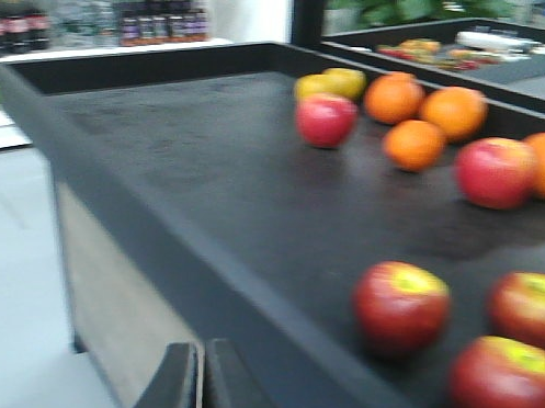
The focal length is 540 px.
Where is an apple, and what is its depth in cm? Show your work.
Pixel: (400, 301)
Opposite edges: (401, 262), (401, 358)
Size in the image = 358 − 262 = 96 px
Real size ≈ 8.3 cm
Depth = focal length × real size ÷ size in the image = 540 × 8.3 ÷ 96 = 46.7 cm
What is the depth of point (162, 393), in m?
0.093
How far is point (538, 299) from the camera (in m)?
0.457
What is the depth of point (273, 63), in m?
1.444
